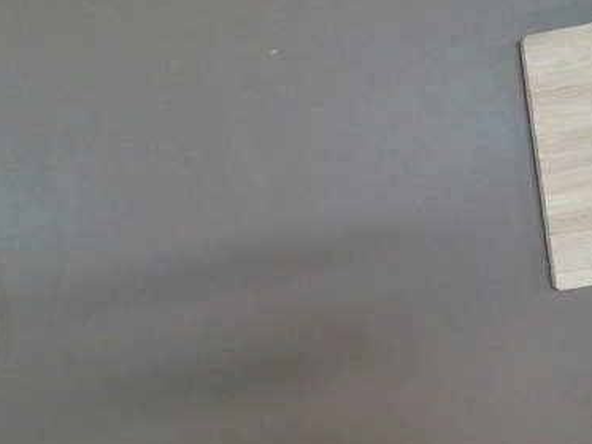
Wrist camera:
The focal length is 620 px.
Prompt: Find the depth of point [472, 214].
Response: approximately 57.8 cm

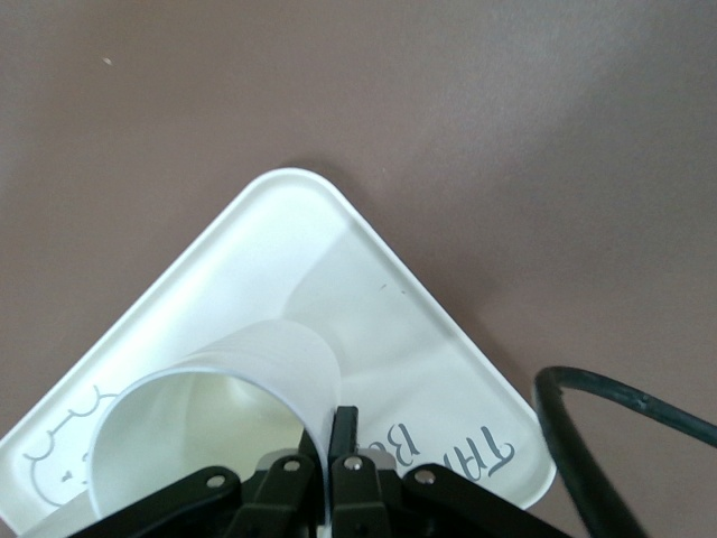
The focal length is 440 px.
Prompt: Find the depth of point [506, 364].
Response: approximately 22.9 cm

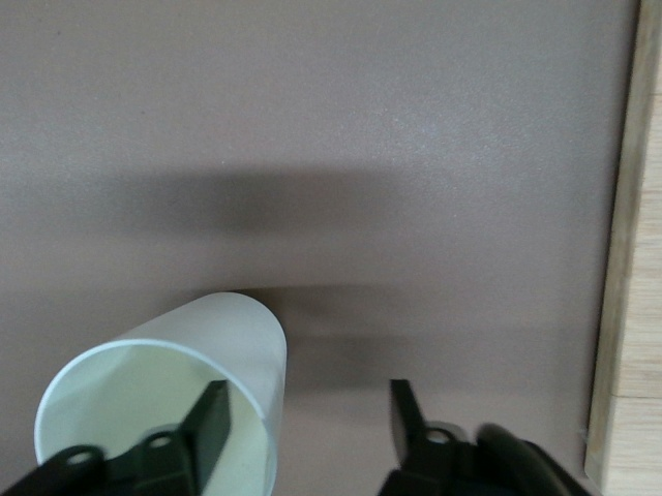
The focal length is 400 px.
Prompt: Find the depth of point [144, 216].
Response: approximately 18.9 cm

